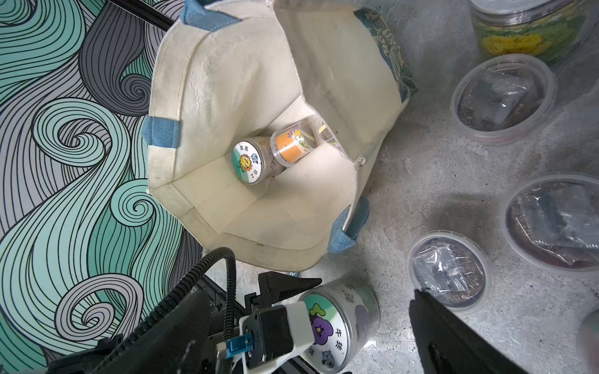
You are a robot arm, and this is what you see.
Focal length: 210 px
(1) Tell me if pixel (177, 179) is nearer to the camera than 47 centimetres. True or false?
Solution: true
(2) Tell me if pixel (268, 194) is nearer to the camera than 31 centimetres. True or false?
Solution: false
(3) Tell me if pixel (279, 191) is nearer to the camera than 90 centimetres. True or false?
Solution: true
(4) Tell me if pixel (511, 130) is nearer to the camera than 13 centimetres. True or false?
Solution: false
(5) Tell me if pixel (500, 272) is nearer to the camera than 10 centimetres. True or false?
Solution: false
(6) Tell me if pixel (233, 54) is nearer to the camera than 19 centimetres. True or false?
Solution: false
